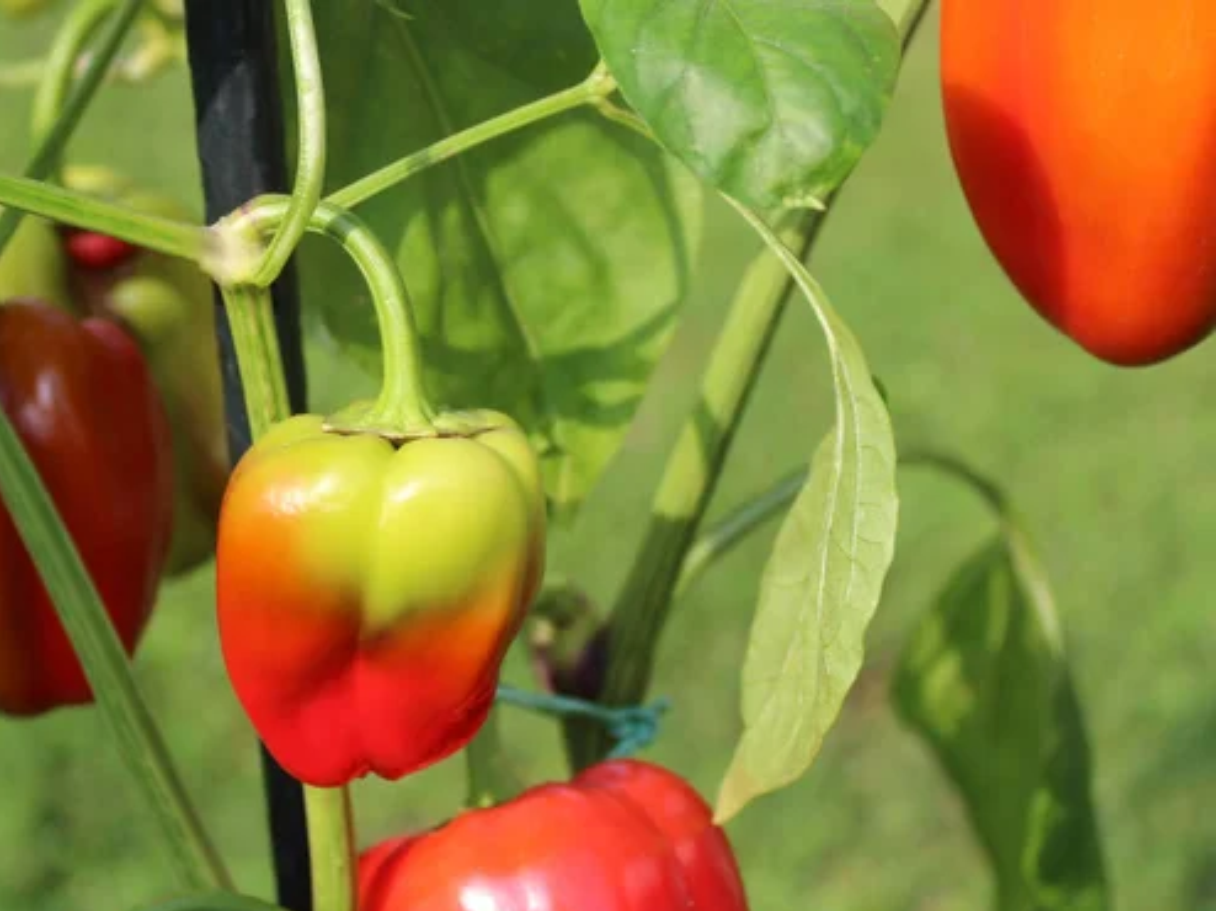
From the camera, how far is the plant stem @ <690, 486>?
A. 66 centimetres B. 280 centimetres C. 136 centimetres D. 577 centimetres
A
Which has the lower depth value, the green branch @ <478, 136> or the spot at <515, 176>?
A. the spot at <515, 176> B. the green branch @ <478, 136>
B
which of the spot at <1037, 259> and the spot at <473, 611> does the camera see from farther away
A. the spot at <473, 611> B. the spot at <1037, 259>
B
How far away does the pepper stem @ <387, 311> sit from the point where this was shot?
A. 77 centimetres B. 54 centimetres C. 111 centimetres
B
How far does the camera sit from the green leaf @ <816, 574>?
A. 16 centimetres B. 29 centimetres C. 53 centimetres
C
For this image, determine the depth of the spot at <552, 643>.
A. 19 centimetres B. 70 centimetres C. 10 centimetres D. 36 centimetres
B
